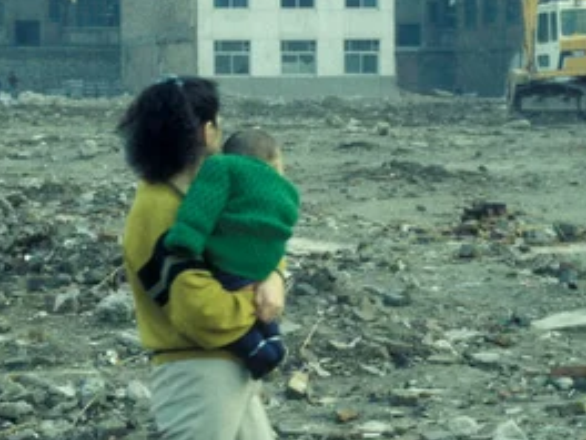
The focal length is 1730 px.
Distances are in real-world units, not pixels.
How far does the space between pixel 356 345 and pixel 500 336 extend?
120 centimetres

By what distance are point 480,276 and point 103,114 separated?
29.2 m

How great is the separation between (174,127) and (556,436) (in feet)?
14.2

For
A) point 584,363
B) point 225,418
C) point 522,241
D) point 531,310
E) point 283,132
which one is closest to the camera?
point 225,418

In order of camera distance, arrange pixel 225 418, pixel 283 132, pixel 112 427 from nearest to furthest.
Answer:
pixel 225 418 < pixel 112 427 < pixel 283 132

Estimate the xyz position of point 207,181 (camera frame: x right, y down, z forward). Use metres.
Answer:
(-0.22, -0.10, 4.39)

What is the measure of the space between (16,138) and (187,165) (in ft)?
89.4

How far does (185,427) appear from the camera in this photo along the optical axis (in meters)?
4.43

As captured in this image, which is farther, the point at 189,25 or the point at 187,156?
the point at 189,25

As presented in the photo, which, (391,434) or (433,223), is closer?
(391,434)

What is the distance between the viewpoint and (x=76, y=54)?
75915 millimetres

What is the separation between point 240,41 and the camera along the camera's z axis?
211 ft

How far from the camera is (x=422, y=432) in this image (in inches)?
336

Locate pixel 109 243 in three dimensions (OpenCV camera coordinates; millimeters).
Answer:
(-1538, 195, 14510)

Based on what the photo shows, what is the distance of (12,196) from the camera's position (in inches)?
746

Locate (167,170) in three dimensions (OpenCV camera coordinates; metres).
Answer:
(-0.32, -0.13, 4.48)

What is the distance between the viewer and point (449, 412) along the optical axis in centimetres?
916

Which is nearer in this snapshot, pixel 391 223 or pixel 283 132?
pixel 391 223

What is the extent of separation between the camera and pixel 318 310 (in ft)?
38.5

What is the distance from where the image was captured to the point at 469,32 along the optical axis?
74.9 meters

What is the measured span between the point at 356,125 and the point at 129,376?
28019mm

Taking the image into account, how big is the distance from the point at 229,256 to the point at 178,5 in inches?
2465

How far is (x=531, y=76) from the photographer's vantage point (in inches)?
1605
